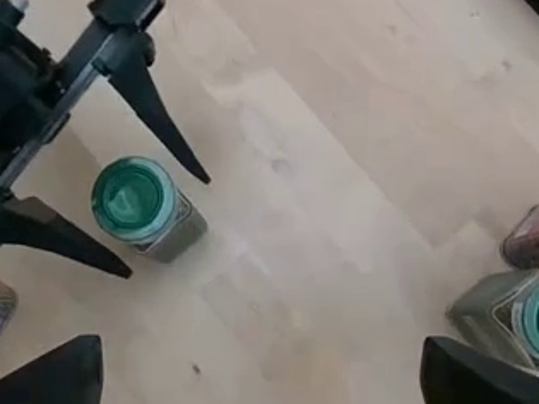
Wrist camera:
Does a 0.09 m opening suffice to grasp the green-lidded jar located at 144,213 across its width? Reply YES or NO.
YES.

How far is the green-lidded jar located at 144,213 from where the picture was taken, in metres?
~0.289 m.

